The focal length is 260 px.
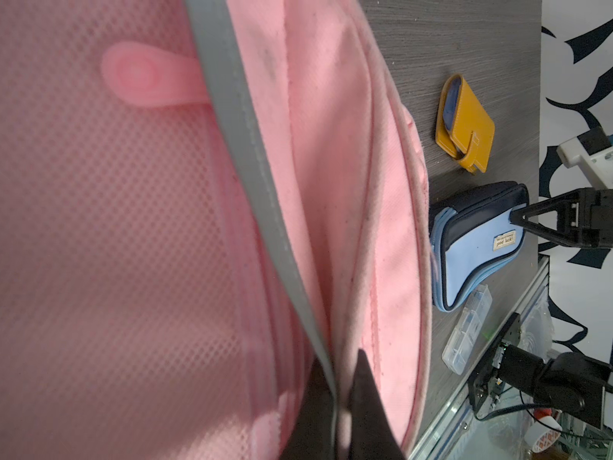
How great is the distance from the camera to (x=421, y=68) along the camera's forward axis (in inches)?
9.96

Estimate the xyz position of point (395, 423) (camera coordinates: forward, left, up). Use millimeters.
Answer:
(121, -43, -86)

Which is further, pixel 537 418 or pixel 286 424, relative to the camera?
pixel 537 418

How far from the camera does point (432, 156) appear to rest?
11.14 inches

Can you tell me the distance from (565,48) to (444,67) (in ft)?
1.324

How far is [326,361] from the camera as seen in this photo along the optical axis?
0.074m

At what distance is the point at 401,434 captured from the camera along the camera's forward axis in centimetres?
12.4

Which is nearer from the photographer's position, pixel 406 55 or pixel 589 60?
pixel 406 55

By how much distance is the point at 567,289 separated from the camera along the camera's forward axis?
56.5 cm

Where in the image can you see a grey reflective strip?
(239, 120)

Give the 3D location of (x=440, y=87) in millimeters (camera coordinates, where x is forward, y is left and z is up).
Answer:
(275, -156, 155)

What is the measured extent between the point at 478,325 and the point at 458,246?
0.587 feet

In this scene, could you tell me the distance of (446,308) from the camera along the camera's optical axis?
279mm

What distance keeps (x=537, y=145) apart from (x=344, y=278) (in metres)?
0.613

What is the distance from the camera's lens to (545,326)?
58.5cm

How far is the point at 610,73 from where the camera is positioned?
1.278 feet

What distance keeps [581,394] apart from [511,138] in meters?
0.371

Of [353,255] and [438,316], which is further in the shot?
[438,316]
